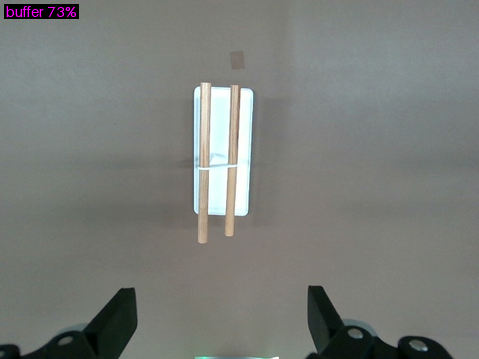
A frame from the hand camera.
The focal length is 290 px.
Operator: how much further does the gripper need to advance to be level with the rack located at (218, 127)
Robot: Approximately 37.2 centimetres.
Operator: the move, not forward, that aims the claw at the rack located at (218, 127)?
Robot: Left 3.2 centimetres, up 13.0 centimetres.
